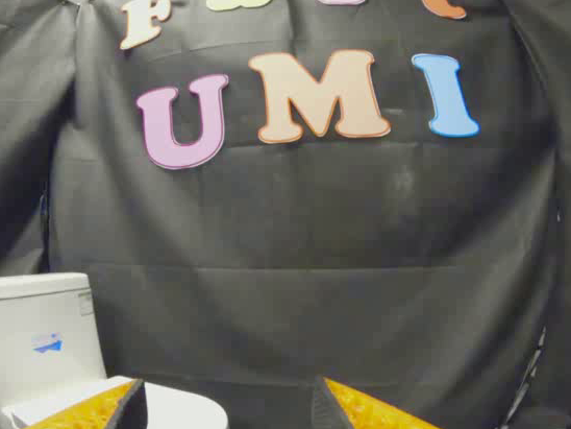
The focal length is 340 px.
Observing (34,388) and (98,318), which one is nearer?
(34,388)

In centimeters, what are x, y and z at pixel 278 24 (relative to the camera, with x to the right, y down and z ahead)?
(0.4, -68.4, 91.4)

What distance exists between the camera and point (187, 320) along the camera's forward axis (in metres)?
0.903

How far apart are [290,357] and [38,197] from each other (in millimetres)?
988

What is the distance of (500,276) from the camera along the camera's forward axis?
0.831 meters

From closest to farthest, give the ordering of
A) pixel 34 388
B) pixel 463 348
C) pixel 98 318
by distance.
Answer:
pixel 34 388
pixel 463 348
pixel 98 318

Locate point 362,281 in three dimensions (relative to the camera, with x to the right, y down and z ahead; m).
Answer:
(0.207, 0.197, 0.877)

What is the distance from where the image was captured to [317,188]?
0.894 meters

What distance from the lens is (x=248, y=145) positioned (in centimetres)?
91.6

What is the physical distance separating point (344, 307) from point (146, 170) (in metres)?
0.728

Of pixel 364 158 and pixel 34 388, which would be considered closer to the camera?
pixel 34 388

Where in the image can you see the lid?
[185,428]

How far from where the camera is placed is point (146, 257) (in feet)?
3.059

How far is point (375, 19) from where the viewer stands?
0.903m

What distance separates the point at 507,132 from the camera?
84.6 centimetres

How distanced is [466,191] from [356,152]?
1.080 feet

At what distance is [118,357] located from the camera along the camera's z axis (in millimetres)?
901

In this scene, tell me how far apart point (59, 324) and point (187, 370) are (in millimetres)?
423
